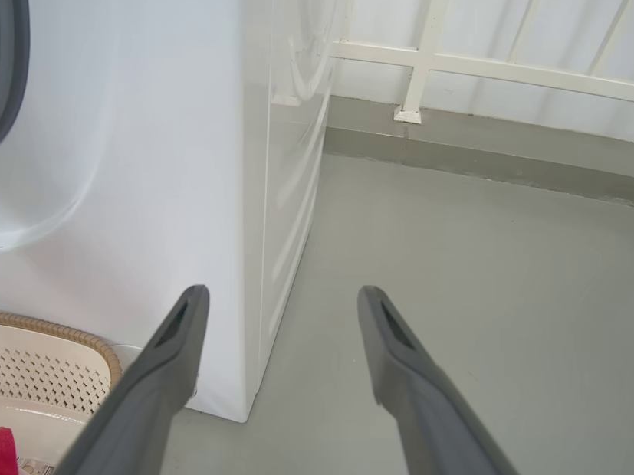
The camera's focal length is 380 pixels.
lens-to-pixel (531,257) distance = 31.5 inches.
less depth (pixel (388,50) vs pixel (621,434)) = Pixel (621,434).
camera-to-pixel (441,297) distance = 26.6 inches.
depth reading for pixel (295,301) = 24.2 inches.
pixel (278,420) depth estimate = 18.0 inches.
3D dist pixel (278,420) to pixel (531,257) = 24.1 inches.
